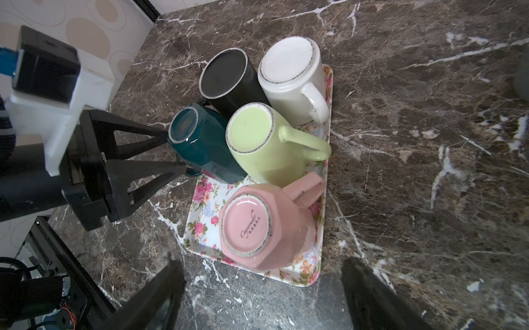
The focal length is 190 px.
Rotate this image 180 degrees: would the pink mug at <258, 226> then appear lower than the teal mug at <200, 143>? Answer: no
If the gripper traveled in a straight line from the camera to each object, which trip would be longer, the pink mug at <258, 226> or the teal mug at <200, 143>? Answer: the teal mug
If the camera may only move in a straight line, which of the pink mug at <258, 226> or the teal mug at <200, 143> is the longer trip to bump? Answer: the teal mug
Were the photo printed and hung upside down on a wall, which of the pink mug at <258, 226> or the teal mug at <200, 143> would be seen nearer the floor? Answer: the teal mug
